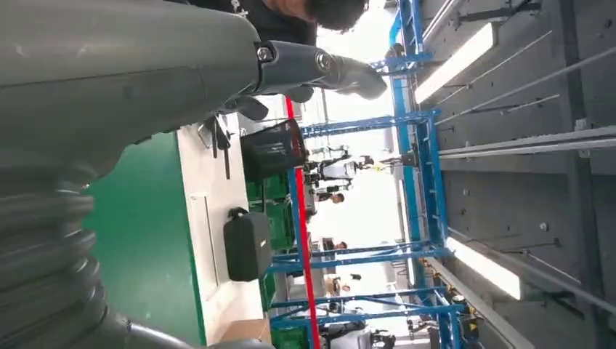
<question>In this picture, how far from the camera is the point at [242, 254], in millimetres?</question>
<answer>~980mm.</answer>
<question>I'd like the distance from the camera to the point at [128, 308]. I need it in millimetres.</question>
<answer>~522mm.</answer>
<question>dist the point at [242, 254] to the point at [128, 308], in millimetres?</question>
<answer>~469mm.</answer>
